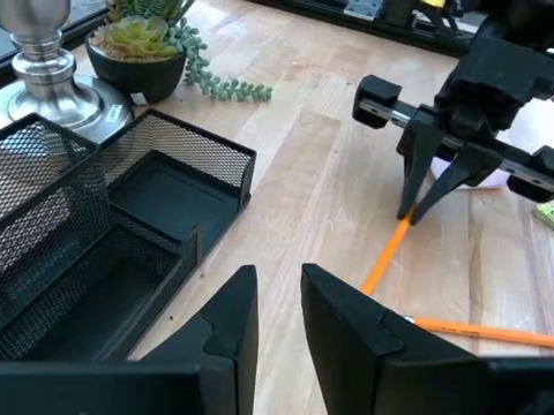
<question>camera to the organizer seen at [25, 246] distance pls
In centimeters, please. Number only.</question>
<answer>19.1</answer>
<question>left shift needed to align gripper with the organizer seen at [25, 246]?</question>
<answer>yes</answer>
